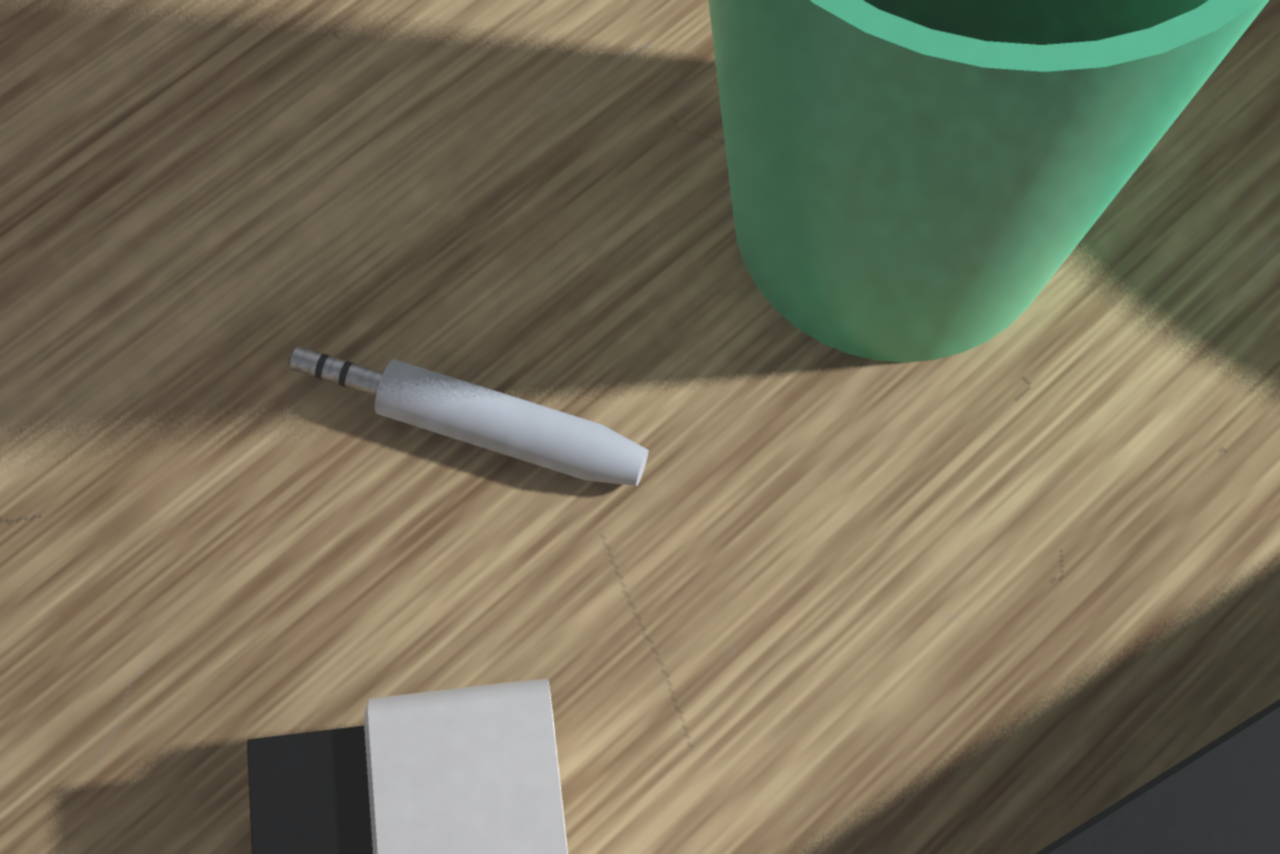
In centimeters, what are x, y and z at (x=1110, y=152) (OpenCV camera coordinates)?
(5.1, -3.0, 20.4)

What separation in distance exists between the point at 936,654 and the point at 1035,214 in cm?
6.4

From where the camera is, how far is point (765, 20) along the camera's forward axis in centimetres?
19.4

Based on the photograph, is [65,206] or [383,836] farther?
[65,206]

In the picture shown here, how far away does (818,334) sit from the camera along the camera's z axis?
26.4 centimetres

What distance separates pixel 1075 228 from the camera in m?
0.23

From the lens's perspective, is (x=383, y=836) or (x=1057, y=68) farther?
(x=383, y=836)

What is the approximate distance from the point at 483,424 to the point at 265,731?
0.162 ft

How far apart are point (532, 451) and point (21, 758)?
0.08 metres

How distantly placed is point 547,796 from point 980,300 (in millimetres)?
84

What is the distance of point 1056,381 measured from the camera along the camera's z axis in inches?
10.40

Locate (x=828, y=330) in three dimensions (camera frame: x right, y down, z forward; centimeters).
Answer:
(2.6, -1.3, 26.0)

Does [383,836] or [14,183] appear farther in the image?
[14,183]

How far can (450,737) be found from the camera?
0.738 feet

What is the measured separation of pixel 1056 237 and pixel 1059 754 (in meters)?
0.07

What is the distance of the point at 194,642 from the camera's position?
248 mm

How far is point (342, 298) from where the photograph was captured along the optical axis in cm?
26.8

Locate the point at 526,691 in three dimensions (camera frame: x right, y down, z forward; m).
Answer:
(-0.014, 0.032, 0.228)

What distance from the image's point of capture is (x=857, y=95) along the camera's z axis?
19.3 centimetres

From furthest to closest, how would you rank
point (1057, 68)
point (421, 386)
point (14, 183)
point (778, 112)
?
point (14, 183) > point (421, 386) > point (778, 112) > point (1057, 68)

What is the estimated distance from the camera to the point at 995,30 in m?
0.26

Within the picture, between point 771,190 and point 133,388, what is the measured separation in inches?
3.76

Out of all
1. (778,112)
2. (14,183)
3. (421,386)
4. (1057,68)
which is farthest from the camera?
(14,183)
